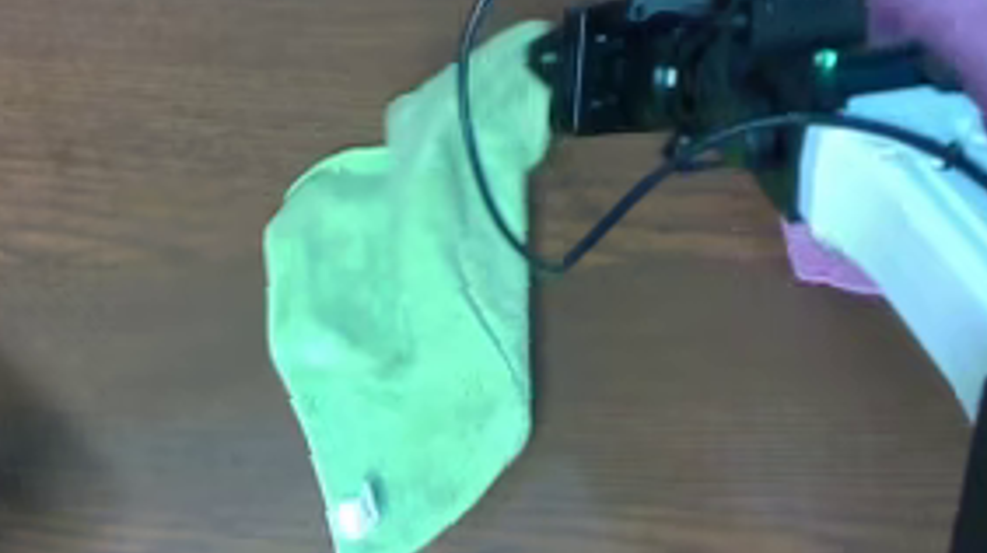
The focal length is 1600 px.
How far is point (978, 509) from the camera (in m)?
0.504
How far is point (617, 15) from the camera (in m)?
0.788
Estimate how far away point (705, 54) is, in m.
0.764
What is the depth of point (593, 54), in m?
0.786
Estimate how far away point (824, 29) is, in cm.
69.4
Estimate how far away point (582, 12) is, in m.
0.783
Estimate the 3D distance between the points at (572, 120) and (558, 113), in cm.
1.6
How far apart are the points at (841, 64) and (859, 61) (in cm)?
0.8
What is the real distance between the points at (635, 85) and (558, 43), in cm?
9.1
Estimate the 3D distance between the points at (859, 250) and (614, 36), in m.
0.216
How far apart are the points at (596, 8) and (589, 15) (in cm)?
0.5
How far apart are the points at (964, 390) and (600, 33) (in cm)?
30.3
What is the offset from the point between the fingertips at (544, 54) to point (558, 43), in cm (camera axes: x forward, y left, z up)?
-2.4, -0.5, 0.1
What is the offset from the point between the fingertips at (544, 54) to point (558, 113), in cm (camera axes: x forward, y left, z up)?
-8.2, 0.3, -4.6
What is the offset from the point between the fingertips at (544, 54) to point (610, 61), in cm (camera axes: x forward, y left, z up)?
-10.0, -2.0, -2.2
